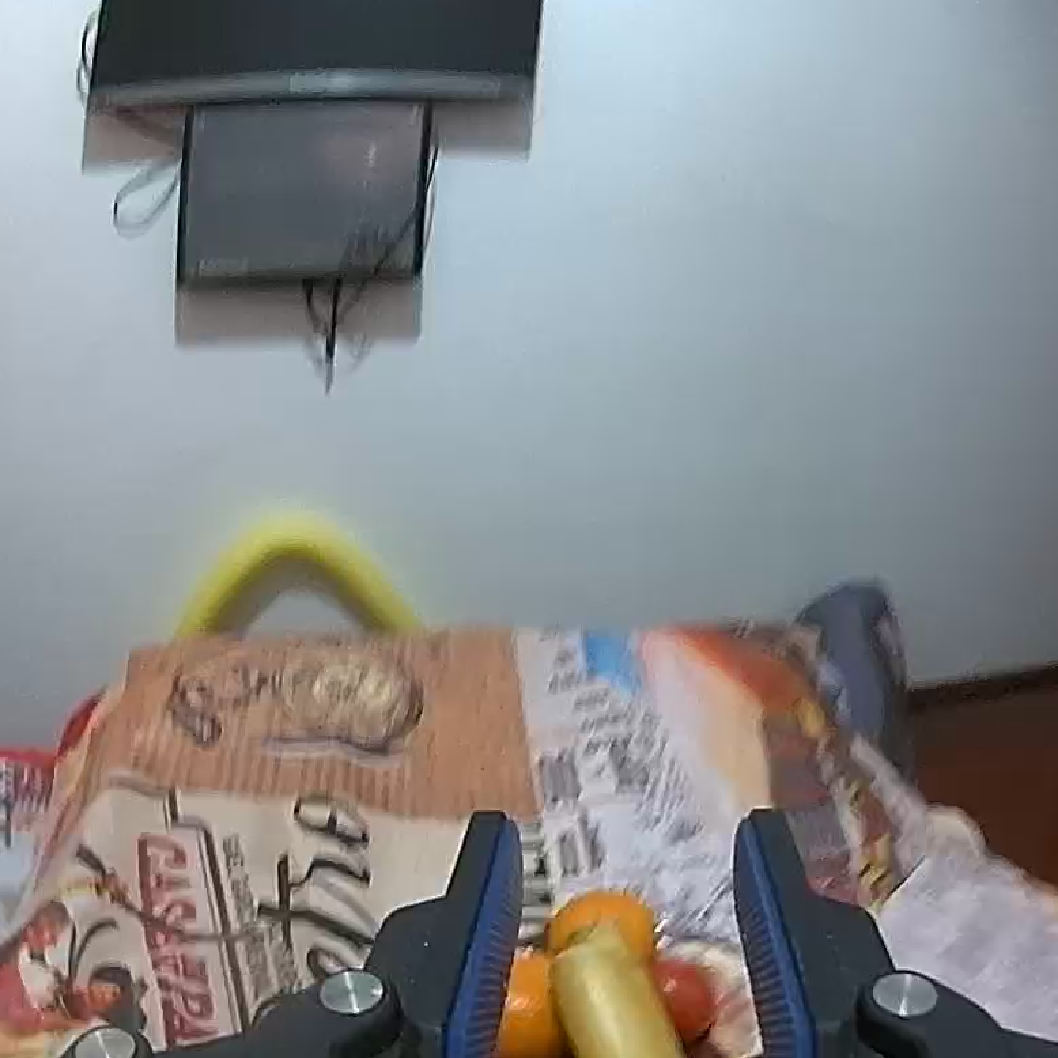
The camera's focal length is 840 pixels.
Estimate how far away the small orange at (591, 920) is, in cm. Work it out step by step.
True span ≈ 6.0 cm
Endpoints: (553, 917), (657, 927)
Span in pixels = √((657 − 553)² + (927 − 917)²) = 104 px
Distance from the camera = focal length × true span / span in pixels = 840 × 6.0 / 104 = 48.5 cm
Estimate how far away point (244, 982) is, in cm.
41.4
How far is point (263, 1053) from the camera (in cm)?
6.4
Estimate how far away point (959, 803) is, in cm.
169.4
